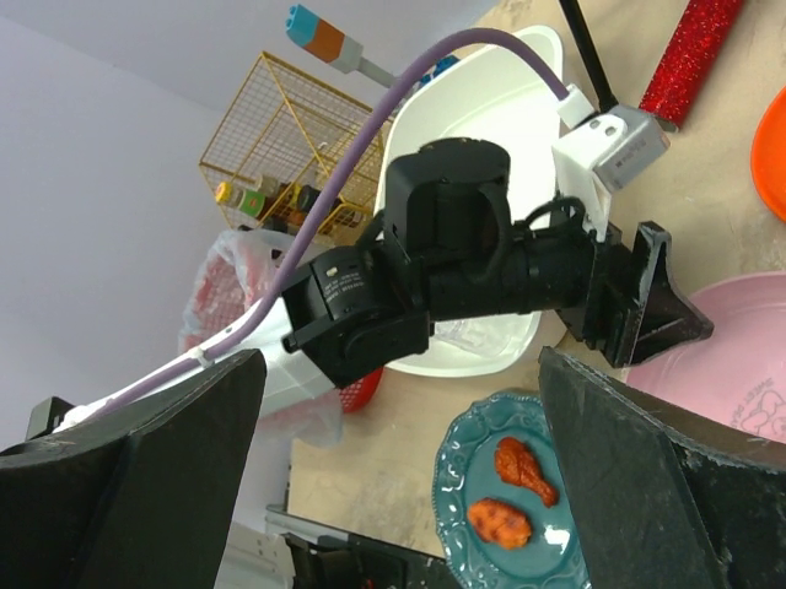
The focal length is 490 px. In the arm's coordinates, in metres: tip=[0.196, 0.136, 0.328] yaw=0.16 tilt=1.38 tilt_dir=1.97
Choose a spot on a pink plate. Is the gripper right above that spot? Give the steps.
Pink plate: pixel (727, 379)
Going straight down, the gripper lands at: (763, 435)
Offset right in the image ≈ -0.012 m
Offset up in the image ≈ 0.040 m
Image right, in the arm's axes = (cos(yaw), sin(yaw)) = (cos(0.16), sin(0.16)) = (0.987, 0.159)
Image up, in the arm's axes = (-sin(yaw), cos(yaw)) = (-0.159, 0.987)
Move = offset right · image right + offset up · image up = -0.012 · (0.987, 0.159) + 0.040 · (-0.159, 0.987) = (-0.018, 0.038) m
Target = tip + move = (0.196, 0.136) + (-0.018, 0.038) = (0.178, 0.174) m
Distance to move = √((-0.018)² + 0.038²) = 0.042 m
Lined up (within 0.02 m)? 0.042 ≥ 0.02, so no
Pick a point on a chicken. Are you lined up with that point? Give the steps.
Chicken: pixel (517, 465)
Going straight down, the gripper lands at: (763, 435)
Offset right in the image ≈ -0.189 m
Offset up in the image ≈ -0.011 m
Image right, in the arm's axes = (cos(yaw), sin(yaw)) = (cos(0.16), sin(0.16)) = (0.987, 0.159)
Image up, in the arm's axes = (-sin(yaw), cos(yaw)) = (-0.159, 0.987)
Move = offset right · image right + offset up · image up = -0.189 · (0.987, 0.159) + (-0.011) · (-0.159, 0.987) = (-0.185, -0.041) m
Target = tip + move = (0.196, 0.136) + (-0.185, -0.041) = (0.011, 0.095) m
Distance to move = √((-0.185)² + (-0.041)²) = 0.189 m
Lined up (within 0.02 m)? 0.189 ≥ 0.02, so no
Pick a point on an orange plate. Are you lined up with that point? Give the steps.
Orange plate: pixel (768, 152)
Going straight down, the gripper lands at: (763, 435)
Offset right in the image ≈ 0.058 m
Offset up in the image ≈ 0.194 m
Image right, in the arm's axes = (cos(yaw), sin(yaw)) = (cos(0.16), sin(0.16)) = (0.987, 0.159)
Image up, in the arm's axes = (-sin(yaw), cos(yaw)) = (-0.159, 0.987)
Move = offset right · image right + offset up · image up = 0.058 · (0.987, 0.159) + 0.194 · (-0.159, 0.987) = (0.026, 0.201) m
Target = tip + move = (0.196, 0.136) + (0.026, 0.201) = (0.222, 0.337) m
Distance to move = √(0.026² + 0.201²) = 0.203 m
Lined up (within 0.02 m)? 0.203 ≥ 0.02, so no
